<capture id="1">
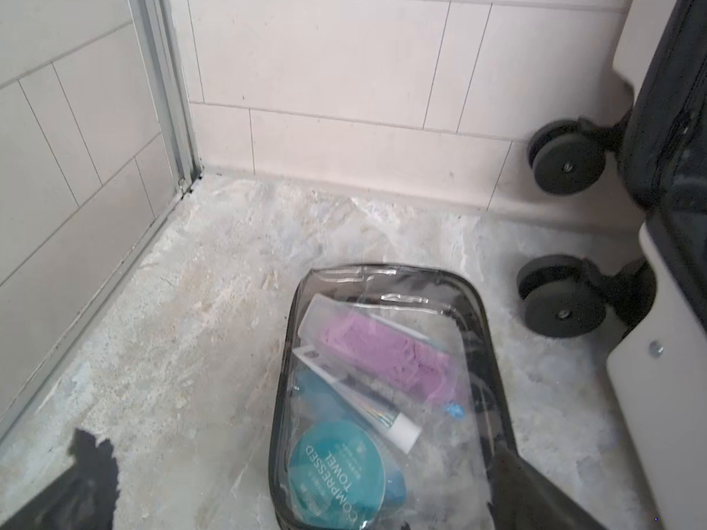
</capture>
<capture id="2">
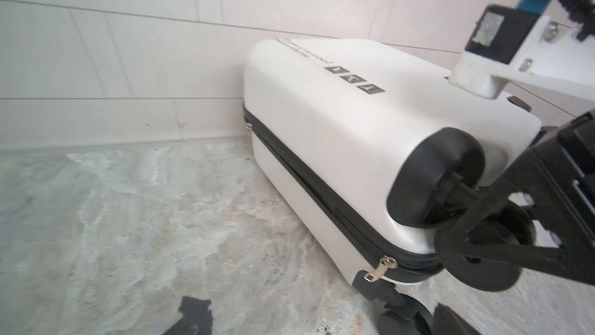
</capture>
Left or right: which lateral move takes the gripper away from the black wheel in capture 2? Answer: left
